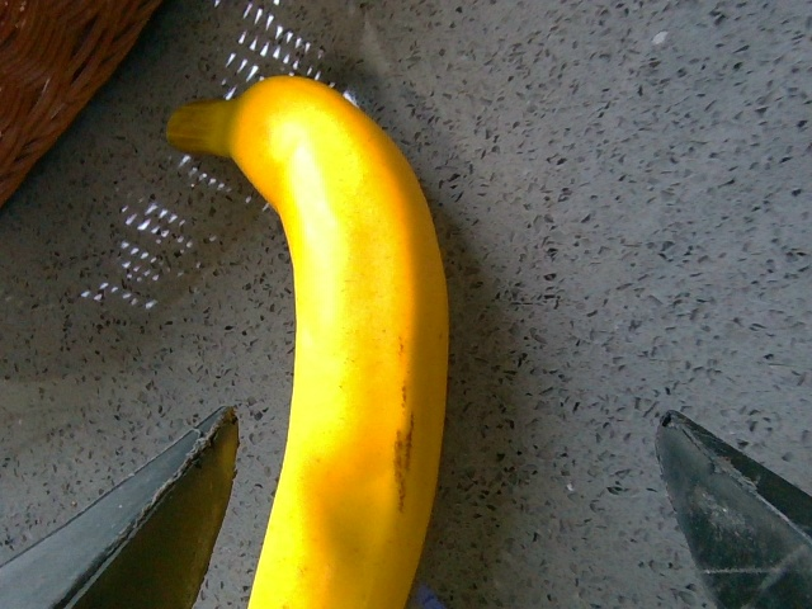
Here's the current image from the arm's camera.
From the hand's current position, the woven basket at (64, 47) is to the left.
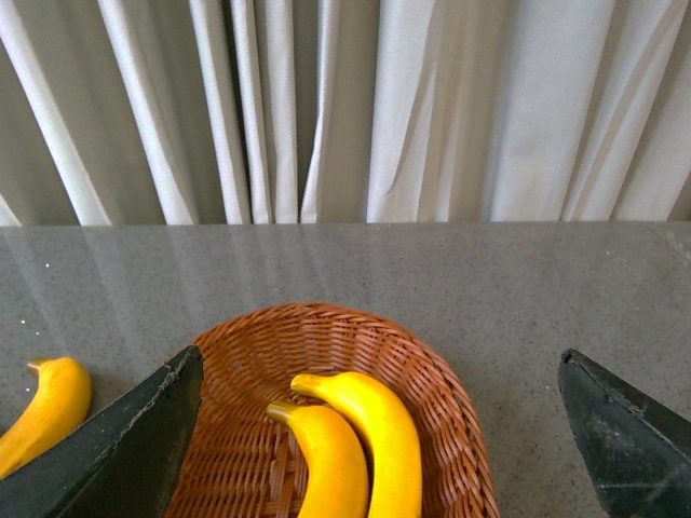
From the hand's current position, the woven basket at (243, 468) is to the left.
